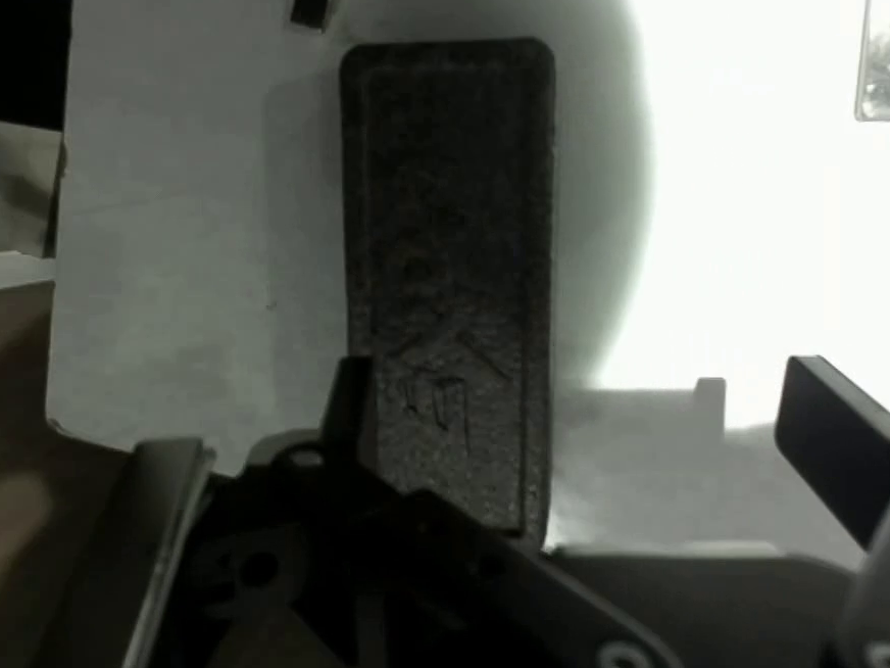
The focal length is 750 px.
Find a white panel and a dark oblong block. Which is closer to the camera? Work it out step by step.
White panel: pixel (172, 286), depth ≈ 22.1 cm
Dark oblong block: pixel (448, 245), depth ≈ 17.6 cm
Comparison: 17.6 < 22.1
Answer: dark oblong block
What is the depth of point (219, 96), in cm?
21.0
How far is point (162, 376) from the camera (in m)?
0.226
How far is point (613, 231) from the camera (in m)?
0.196
